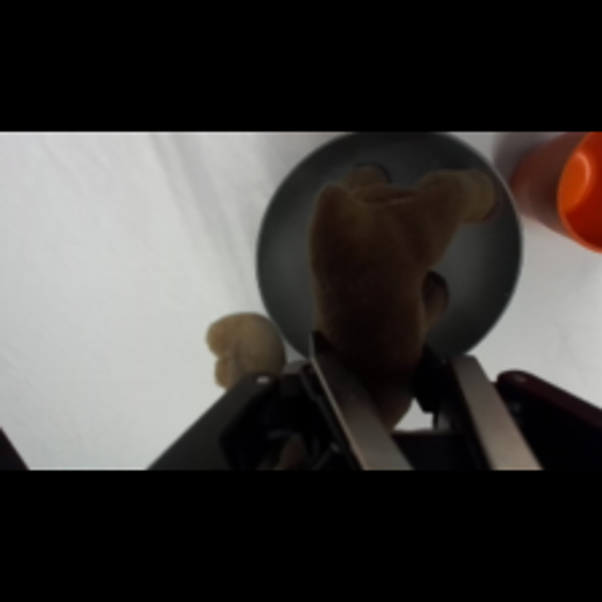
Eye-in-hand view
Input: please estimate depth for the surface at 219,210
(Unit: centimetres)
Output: 28.0 centimetres
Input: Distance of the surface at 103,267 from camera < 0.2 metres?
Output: No
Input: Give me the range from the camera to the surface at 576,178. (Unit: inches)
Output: 9.5 inches
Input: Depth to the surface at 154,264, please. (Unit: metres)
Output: 0.302 metres
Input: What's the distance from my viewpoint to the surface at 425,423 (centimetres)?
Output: 32.2 centimetres
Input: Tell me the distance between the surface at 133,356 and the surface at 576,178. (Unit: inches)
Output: 16.4 inches
